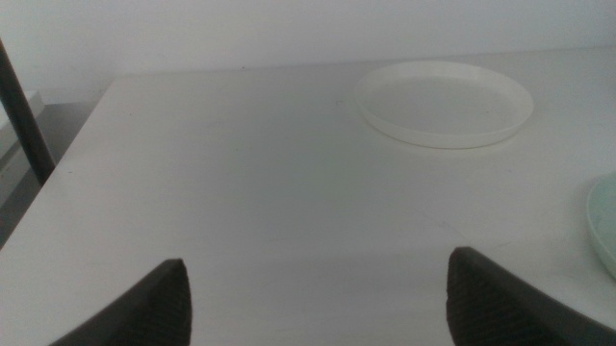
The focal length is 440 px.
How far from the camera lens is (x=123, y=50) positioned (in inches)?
23.33

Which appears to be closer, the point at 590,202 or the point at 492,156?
the point at 590,202

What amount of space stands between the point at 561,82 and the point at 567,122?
0.370ft

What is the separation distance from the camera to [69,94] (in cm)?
62.3

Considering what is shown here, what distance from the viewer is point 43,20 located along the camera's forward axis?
56.2 cm

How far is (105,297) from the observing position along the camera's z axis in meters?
0.29

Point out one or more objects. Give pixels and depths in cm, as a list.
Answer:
- white bowl [443, 103]: 51.1 cm
- green bowl [605, 231]: 32.8 cm
- dark post [24, 115]: 38.7 cm

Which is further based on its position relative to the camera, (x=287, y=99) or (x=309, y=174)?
(x=287, y=99)

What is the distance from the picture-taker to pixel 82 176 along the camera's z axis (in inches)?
16.40

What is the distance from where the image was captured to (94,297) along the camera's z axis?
0.966ft

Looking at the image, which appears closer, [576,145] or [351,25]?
[576,145]

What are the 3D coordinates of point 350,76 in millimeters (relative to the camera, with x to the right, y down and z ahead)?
(59, -133, 597)

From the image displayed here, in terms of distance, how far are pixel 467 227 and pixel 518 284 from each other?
25.7 cm

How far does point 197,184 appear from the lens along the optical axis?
40.0 cm

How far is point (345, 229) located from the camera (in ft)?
1.12

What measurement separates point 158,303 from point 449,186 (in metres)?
0.33

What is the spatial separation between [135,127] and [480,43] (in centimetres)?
47.7

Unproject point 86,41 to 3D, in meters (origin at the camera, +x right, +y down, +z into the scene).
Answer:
(-0.294, -0.175, 0.582)
